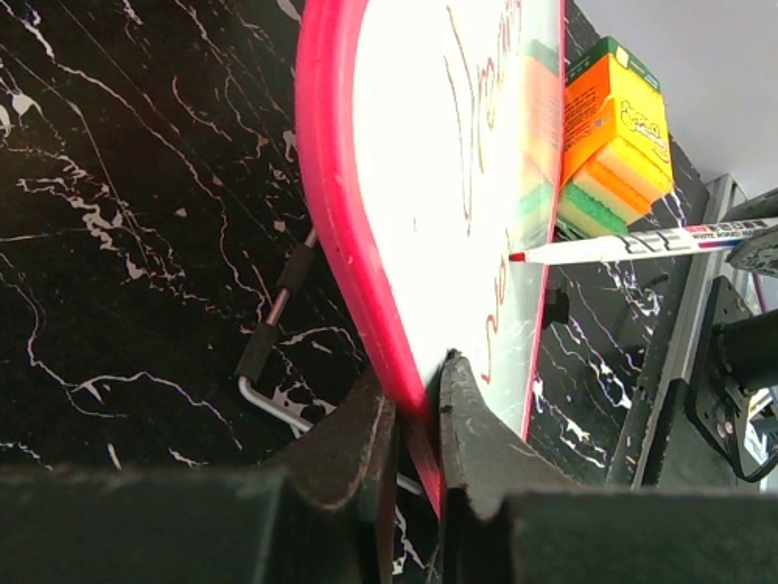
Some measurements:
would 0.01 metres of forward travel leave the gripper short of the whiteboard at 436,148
Yes.

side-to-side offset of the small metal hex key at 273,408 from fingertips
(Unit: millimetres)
Left: 64 millimetres.

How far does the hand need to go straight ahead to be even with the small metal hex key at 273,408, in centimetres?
5.1 centimetres.

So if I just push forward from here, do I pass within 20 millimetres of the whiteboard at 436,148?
No.

